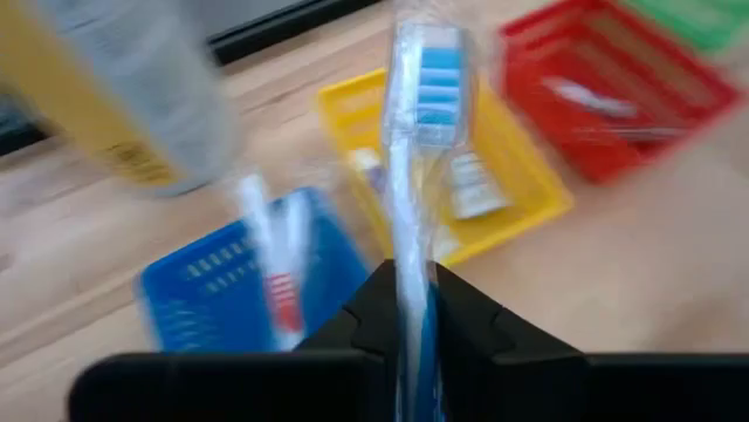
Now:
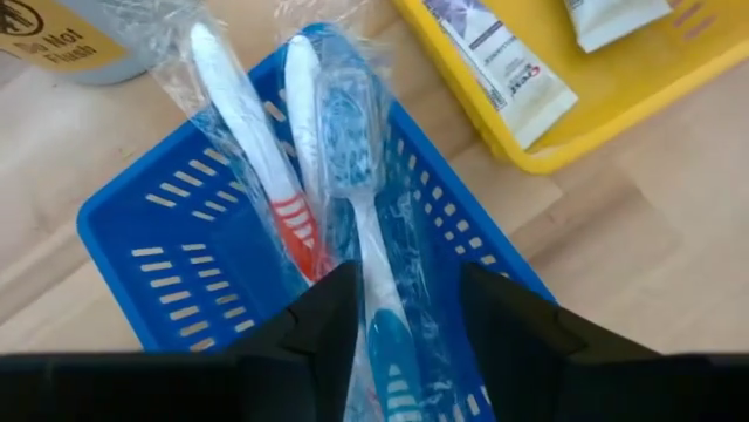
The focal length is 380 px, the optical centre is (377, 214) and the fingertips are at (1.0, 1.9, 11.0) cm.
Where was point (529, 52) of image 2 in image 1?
[435, 215]
